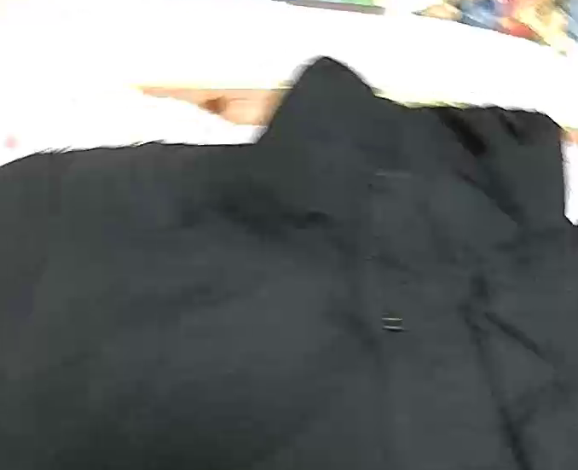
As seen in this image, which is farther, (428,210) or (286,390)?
(428,210)

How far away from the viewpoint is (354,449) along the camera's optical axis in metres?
0.226

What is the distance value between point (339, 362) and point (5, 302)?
0.176 metres

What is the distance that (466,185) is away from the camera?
1.220 ft

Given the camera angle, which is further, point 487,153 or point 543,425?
point 487,153

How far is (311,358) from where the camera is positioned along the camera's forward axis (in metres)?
0.263

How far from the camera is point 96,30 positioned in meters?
0.577

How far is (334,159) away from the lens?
13.11 inches

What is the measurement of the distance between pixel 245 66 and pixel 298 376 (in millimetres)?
462

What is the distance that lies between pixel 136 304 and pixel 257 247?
0.088 metres

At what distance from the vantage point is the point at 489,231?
13.99 inches

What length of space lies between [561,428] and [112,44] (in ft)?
2.001

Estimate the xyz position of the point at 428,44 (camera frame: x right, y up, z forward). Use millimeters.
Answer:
(155, 243, 612)

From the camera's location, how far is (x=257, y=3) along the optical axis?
1.898 ft

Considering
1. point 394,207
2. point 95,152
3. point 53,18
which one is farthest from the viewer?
point 53,18

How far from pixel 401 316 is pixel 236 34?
434mm

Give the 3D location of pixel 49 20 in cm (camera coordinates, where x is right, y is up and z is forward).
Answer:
(-30.3, 27.4, 56.0)

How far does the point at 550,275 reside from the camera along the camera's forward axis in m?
0.336

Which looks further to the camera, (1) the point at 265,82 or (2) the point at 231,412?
(1) the point at 265,82

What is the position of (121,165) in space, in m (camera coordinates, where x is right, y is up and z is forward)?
(-0.104, 0.046, 0.312)

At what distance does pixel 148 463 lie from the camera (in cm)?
19.4

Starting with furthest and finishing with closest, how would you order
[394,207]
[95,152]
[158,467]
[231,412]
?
[394,207] → [95,152] → [231,412] → [158,467]

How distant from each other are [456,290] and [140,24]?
48.6 cm
